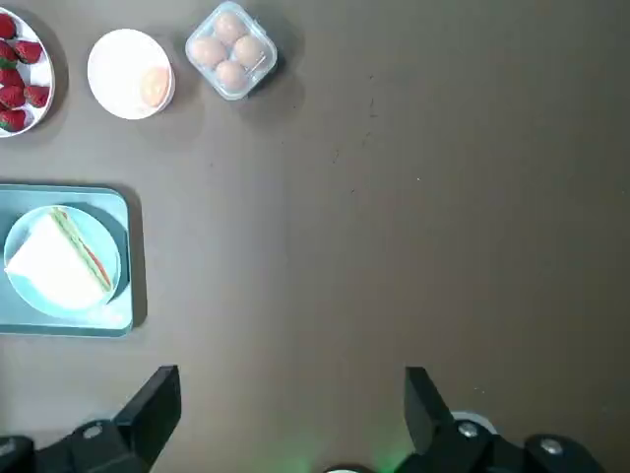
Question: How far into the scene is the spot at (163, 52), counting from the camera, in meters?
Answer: Looks like 0.528 m.

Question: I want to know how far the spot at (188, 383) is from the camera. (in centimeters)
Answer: About 66.6 cm.

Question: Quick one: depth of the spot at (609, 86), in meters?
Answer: Around 0.558 m.

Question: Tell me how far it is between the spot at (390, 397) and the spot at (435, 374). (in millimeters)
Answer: About 88 mm.

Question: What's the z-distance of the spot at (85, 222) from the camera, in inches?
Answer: 23.4 in or so.

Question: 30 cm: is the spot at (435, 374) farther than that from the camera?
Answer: Yep.

